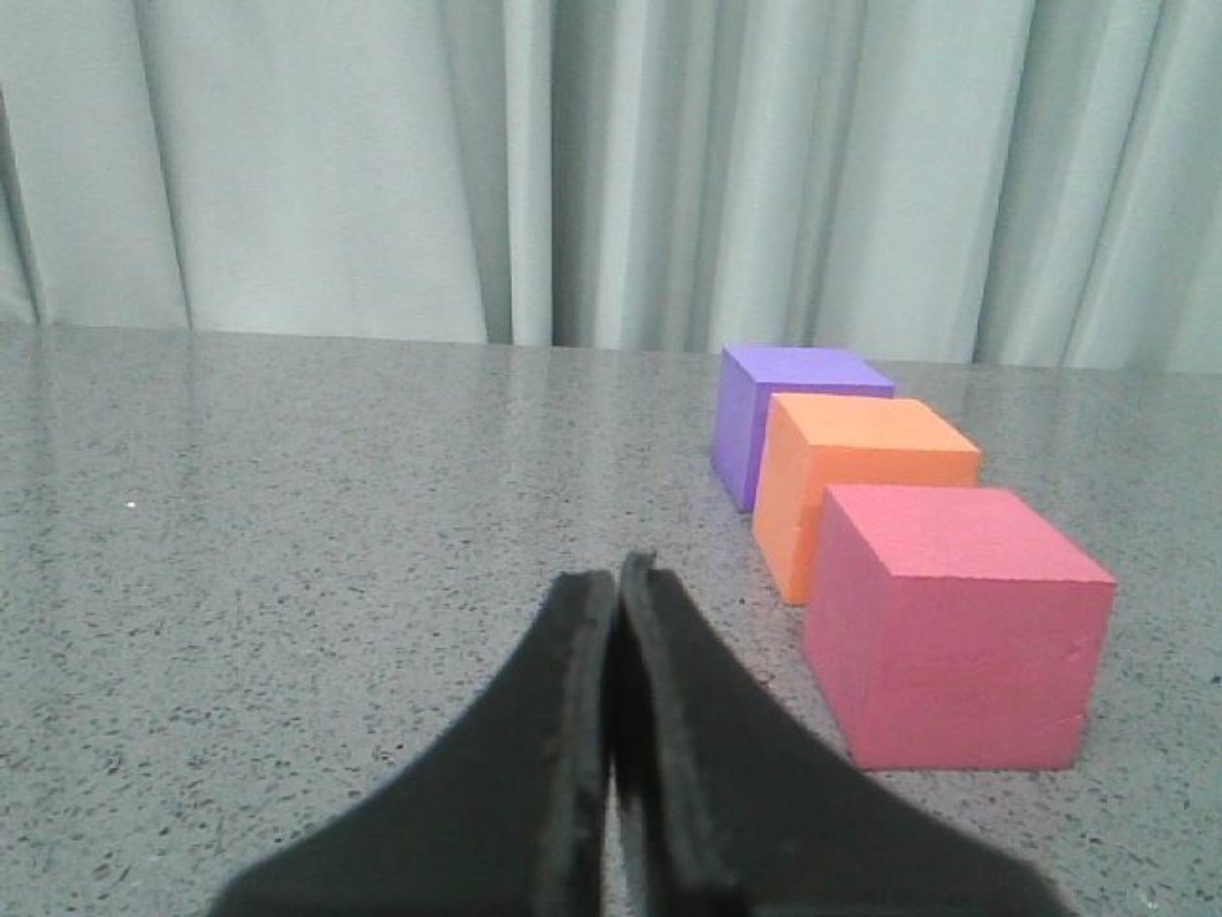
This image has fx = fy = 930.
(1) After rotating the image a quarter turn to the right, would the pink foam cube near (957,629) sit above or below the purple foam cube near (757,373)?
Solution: below
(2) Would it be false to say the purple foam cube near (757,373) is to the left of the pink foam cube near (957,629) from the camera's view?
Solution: no
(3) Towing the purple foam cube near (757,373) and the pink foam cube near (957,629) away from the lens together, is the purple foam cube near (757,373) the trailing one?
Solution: no
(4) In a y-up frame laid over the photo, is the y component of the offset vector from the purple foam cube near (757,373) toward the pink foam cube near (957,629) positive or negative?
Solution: negative
